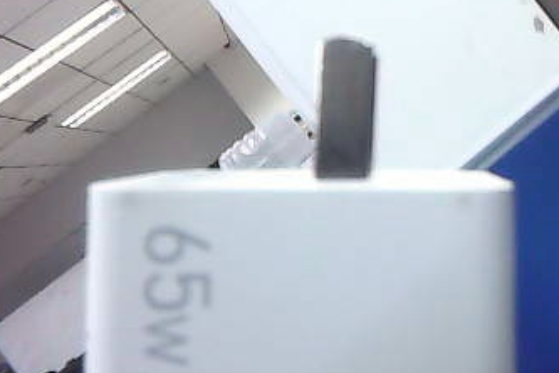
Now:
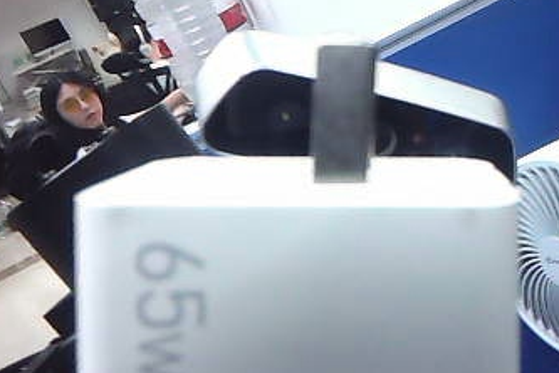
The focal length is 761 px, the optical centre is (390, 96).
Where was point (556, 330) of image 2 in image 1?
out of view
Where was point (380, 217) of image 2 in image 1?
moved
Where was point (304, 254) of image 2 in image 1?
moved
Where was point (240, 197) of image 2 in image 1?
moved
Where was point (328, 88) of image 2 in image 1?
moved
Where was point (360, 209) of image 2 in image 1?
moved
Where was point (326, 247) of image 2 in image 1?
moved
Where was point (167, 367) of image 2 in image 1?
moved
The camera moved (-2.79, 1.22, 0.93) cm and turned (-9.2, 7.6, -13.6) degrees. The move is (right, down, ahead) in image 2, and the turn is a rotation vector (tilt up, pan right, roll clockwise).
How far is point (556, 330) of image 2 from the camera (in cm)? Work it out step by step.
In image 1: out of view, so can't triangulate
Depth by eye ≈ 50.5 cm
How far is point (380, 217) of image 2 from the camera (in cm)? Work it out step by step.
In image 1: it moved, so can't triangulate
Depth by eye ≈ 7.6 cm
